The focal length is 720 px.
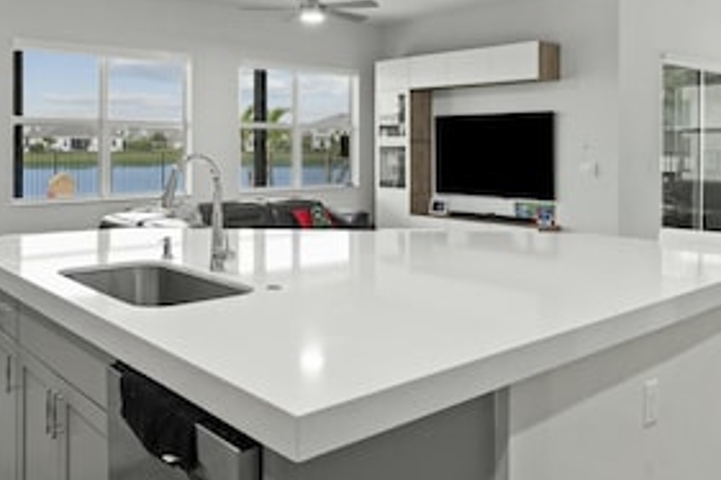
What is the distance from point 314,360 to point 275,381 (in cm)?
13

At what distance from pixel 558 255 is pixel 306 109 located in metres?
5.70

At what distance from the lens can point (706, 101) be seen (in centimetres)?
775

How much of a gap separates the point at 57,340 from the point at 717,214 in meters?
7.92

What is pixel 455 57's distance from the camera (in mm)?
7119

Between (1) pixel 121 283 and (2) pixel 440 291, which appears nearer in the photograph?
(2) pixel 440 291

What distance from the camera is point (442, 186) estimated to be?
7904 millimetres

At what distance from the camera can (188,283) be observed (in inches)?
90.5

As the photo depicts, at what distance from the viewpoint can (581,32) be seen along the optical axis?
21.1ft

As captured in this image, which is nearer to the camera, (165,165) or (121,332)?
(121,332)

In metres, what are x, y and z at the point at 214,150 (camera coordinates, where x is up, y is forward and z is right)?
(0.91, 6.99, -1.45)

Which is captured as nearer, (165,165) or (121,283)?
(121,283)

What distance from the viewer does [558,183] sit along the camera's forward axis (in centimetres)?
686

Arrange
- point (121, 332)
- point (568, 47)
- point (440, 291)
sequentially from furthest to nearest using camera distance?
point (568, 47) > point (440, 291) > point (121, 332)

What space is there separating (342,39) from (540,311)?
6.74m

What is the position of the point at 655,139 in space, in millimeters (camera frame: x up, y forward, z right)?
(951, 6686, 2704)

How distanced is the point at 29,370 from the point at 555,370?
148cm

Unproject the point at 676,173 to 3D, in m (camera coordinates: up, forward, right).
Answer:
(0.71, 7.42, 3.19)

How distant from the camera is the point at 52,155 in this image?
19.9ft

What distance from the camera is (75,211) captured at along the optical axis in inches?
243

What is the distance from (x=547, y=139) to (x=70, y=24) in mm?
4456

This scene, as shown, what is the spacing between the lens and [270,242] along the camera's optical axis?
112 inches

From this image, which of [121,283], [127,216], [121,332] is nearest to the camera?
[121,332]
